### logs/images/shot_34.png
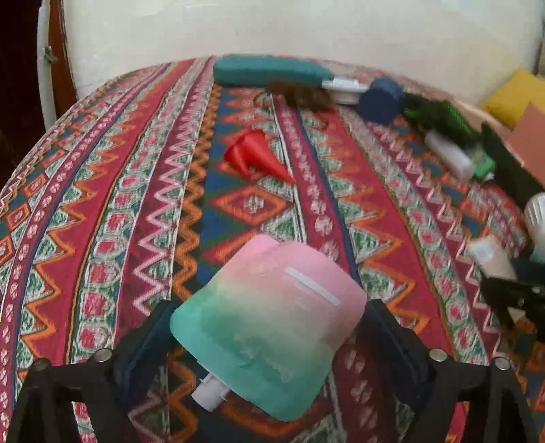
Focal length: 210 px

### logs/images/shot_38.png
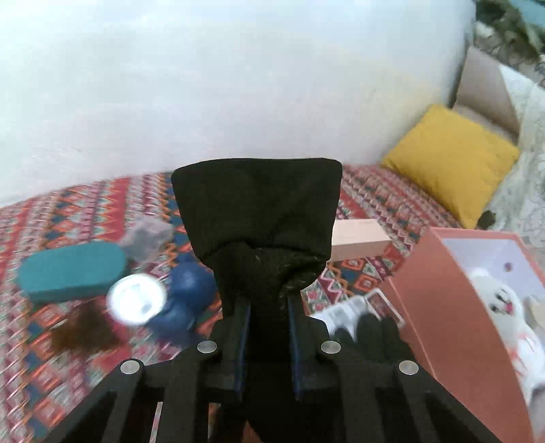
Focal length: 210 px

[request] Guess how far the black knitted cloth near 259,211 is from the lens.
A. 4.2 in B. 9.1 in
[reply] A.
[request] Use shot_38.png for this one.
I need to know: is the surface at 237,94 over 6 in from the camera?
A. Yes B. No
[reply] A.
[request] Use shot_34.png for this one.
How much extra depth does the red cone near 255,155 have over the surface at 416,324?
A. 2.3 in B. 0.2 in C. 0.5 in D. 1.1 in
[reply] A.
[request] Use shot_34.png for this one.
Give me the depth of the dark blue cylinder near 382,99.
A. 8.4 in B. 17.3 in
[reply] A.
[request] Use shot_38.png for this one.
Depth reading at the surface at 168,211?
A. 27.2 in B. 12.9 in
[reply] B.
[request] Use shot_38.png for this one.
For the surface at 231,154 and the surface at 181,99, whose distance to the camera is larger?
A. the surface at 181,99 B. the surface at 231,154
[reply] B.
